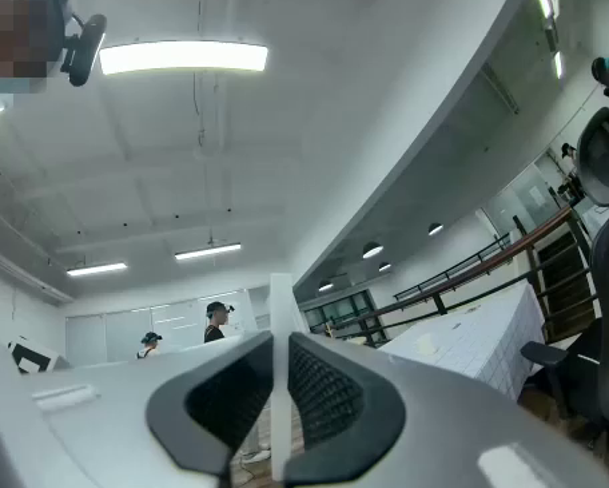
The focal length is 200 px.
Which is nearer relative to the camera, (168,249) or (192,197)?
(192,197)

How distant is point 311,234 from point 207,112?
207.8 cm

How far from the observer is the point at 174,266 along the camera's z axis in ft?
12.896

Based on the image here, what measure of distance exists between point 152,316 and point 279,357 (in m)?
4.516

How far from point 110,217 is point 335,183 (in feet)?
11.603

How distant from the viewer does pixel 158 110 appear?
63.26 inches

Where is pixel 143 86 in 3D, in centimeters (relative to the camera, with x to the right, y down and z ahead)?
(-160.2, -161.8, 132.7)

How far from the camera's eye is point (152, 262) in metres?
3.697

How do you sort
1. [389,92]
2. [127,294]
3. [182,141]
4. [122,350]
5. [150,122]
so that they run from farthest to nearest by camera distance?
[127,294] → [122,350] → [182,141] → [150,122] → [389,92]

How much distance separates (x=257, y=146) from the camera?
2.510 metres

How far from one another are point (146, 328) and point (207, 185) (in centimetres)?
303.4

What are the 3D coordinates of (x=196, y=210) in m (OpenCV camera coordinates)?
(-1.818, -0.564, 3.093)

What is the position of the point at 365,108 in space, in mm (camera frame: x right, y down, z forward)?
(599, -1257, 1661)

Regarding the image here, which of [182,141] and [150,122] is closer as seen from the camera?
[150,122]

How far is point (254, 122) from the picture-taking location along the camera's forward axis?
2193 millimetres

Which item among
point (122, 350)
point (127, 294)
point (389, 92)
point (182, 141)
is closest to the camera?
point (389, 92)

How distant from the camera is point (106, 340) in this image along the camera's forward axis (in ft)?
8.500

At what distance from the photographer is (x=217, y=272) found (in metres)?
4.292

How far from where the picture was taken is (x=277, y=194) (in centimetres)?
346.9

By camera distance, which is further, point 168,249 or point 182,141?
point 168,249

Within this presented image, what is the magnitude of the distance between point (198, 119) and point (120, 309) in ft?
12.660

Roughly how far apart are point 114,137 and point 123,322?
3414 mm

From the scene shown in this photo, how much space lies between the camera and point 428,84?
1113 millimetres
